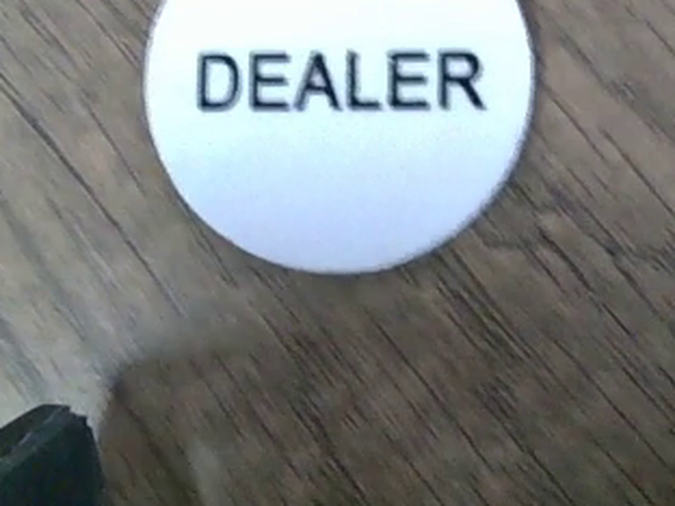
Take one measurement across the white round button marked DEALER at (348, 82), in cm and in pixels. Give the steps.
Physical size ~ 4.7 cm
Edge pixels: (146, 82), (533, 82)
Size in the image = 533 - 146 = 387 px
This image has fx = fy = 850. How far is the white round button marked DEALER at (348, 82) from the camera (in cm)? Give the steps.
Distance = focal length * physical size / size in the image = 850 * 4.7 / 387 = 10.3 cm
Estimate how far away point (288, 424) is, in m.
0.101
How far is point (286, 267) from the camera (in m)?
0.103
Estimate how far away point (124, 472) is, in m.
0.101
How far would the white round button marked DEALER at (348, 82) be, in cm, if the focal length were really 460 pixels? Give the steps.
Distance = focal length * physical size / size in the image = 460 * 4.7 / 387 = 5.6 cm
